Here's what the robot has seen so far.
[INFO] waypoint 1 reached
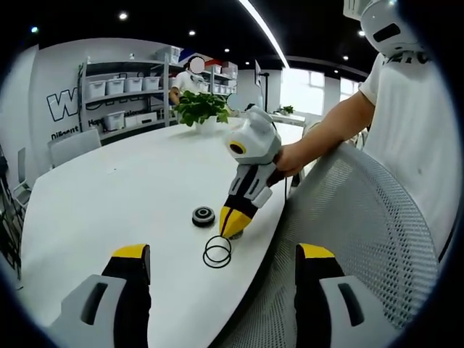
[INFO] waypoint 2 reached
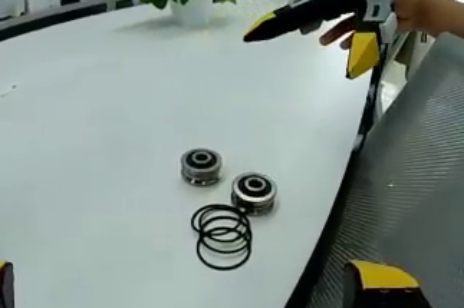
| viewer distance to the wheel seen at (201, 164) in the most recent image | 30 centimeters |
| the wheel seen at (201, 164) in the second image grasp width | 4 centimeters |
